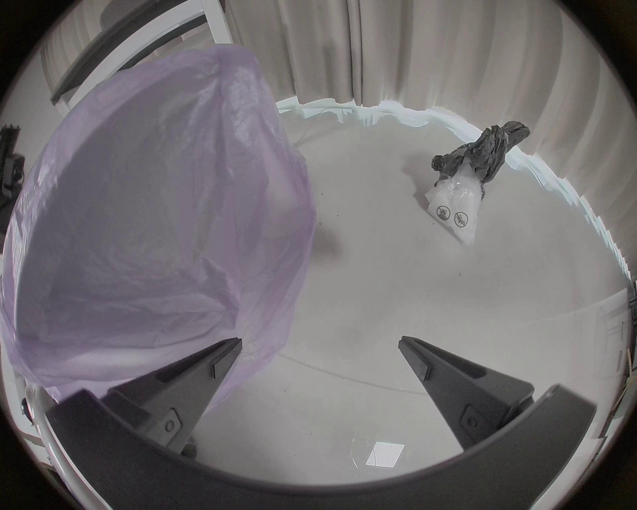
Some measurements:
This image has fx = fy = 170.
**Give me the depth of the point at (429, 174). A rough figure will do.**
approximately 0.31 metres

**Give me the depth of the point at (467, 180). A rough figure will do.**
approximately 0.19 metres

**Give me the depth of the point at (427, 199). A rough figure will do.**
approximately 0.26 metres

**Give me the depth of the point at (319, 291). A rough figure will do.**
approximately 0.25 metres

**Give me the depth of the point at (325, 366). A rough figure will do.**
approximately 0.20 metres

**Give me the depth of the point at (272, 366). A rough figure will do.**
approximately 0.21 metres

